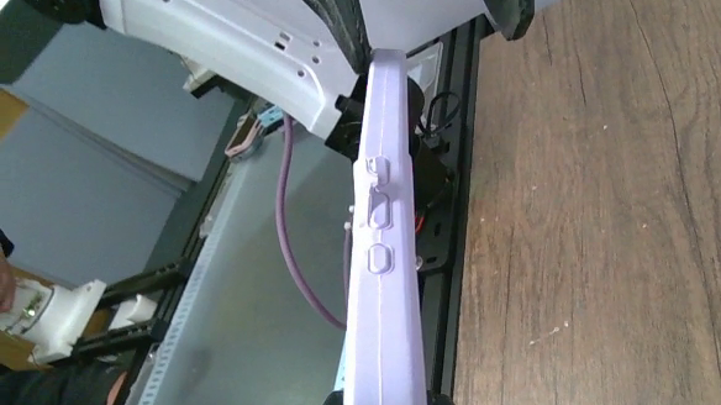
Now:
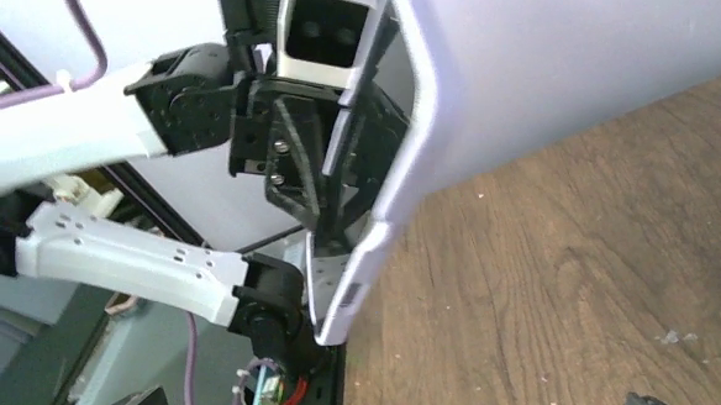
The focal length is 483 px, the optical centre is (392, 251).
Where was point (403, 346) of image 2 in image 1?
[541, 176]
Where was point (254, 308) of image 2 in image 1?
[358, 127]
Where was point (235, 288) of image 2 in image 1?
[340, 98]
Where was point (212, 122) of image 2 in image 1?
out of view
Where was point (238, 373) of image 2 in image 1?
[350, 209]
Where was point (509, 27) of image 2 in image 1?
out of view
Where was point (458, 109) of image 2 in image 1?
out of view
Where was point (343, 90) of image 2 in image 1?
out of view
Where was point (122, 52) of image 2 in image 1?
out of view
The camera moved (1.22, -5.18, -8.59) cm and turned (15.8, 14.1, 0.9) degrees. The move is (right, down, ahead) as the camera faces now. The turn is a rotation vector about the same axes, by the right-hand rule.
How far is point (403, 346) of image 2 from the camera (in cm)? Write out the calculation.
In image 1: (541, 176)
Lens distortion: small
Corrected for the turn = (541, 176) rotated by (-15.8, -14.1, -0.9) degrees = (417, 310)
Parallax in y = 310 - 346 = -36 px
Pixels from centre = 310 - 251 = 59 px
Depth = (focal length * move down - pixels from centre * move ahead) / parallax = (483 * (-5.18) - 59 * (-8.59)) / (-36) = (-2501.94 - (-506.81)) / (-36) = -1995.13 / (-36) = 55.4 cm
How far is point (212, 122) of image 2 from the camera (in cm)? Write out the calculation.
In image 1: out of view, so can't triangulate
Depth by eye ~ 34.7 cm
